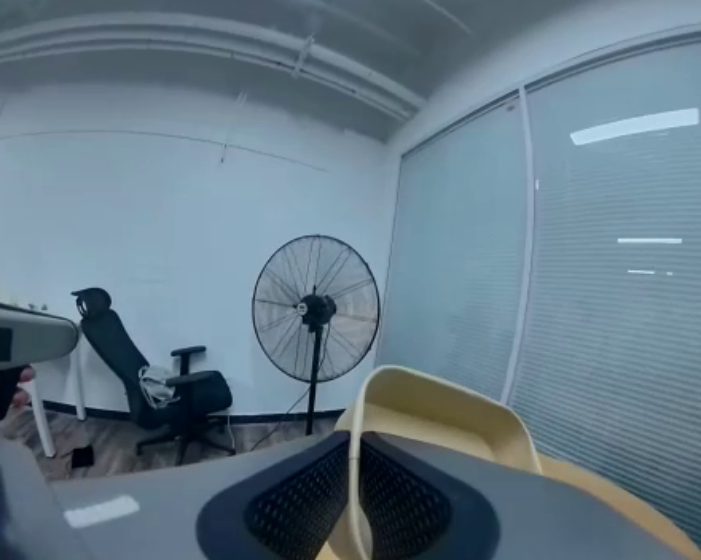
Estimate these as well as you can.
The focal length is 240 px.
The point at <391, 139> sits 200 cm from the camera.
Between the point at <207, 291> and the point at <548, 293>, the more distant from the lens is the point at <207, 291>.
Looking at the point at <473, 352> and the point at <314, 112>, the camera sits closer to the point at <473, 352>.
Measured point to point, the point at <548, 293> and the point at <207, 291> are 189 cm apart.
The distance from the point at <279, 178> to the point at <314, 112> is 69 cm.
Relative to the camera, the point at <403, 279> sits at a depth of 162 cm.
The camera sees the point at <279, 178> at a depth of 173 cm.
